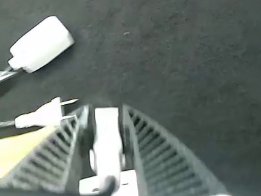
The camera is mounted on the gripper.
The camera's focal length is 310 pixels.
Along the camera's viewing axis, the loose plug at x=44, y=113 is 26.9 centimeters out.
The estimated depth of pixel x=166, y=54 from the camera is 27.8 centimeters.
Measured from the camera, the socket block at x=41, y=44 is 28.4 centimeters away.
